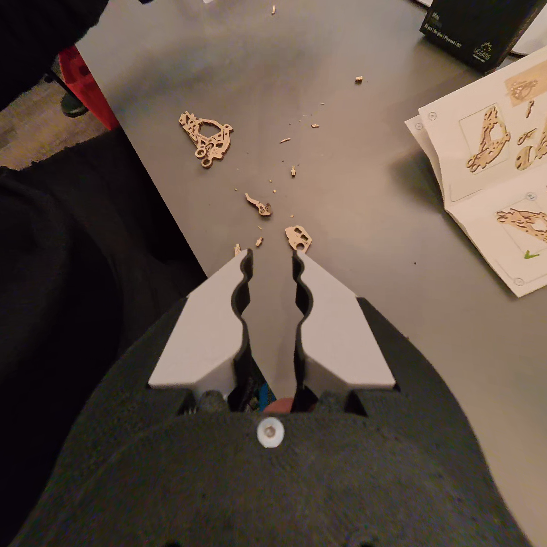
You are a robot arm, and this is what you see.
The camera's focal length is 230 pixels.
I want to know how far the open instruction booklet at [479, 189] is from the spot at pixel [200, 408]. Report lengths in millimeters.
approx. 267 millimeters
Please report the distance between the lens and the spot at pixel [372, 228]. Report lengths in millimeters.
approx. 218 millimeters
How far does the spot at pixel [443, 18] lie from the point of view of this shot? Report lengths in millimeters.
approx. 238 millimeters
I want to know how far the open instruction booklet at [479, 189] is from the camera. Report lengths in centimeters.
approx. 20.1 centimeters
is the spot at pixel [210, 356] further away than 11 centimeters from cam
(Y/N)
N
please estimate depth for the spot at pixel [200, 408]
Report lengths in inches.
approx. 2.4 inches
